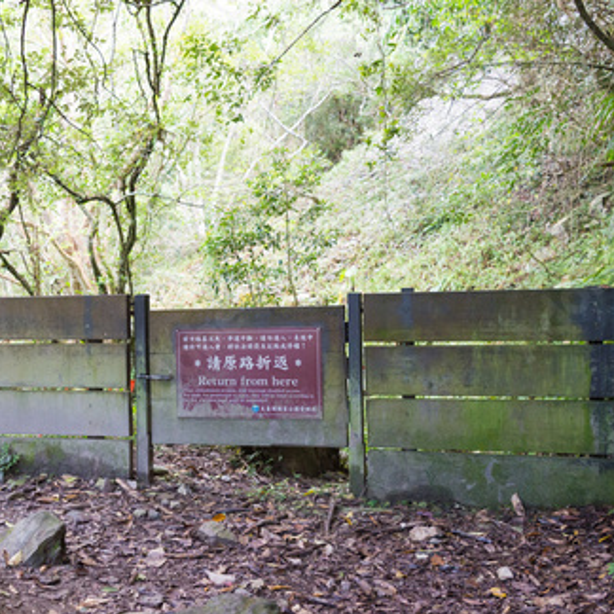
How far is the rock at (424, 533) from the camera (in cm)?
412.3
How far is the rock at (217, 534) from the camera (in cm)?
419.9
